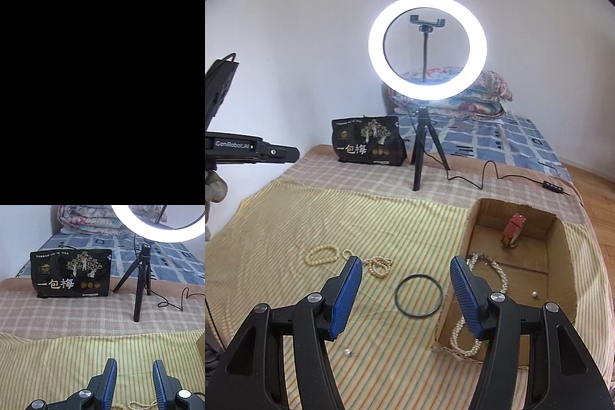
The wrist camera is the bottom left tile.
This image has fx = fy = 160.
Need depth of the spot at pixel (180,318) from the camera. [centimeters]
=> It's about 43.6 cm away.
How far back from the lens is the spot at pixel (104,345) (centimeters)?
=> I'd say 35.4 cm.
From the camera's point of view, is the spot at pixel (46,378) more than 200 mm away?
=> yes
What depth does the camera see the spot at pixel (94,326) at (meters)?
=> It's 0.396 m away.
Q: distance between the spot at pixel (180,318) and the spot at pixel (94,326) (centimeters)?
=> It comes to 25.9 cm.
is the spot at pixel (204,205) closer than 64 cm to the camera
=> no
